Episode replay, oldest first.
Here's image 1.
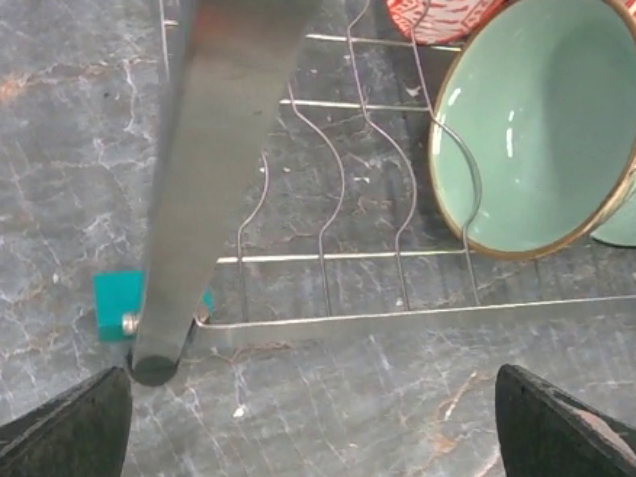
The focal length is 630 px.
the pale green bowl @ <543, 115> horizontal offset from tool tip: 11.3 centimeters right
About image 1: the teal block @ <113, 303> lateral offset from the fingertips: 8.9 centimeters left
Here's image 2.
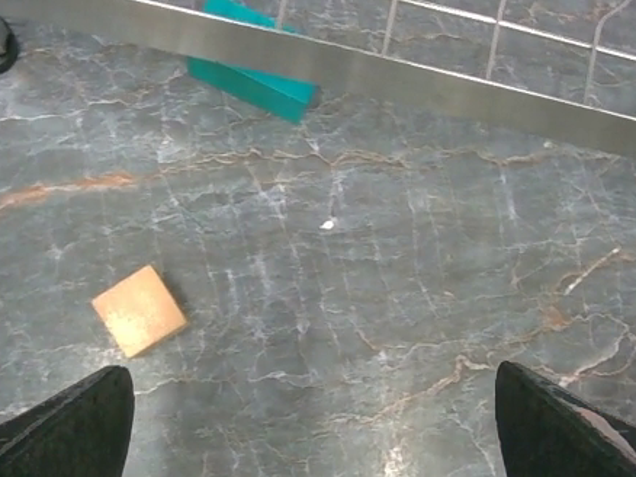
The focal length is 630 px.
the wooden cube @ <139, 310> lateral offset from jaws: 6.1 centimeters left
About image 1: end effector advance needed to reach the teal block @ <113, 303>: 9.9 centimeters
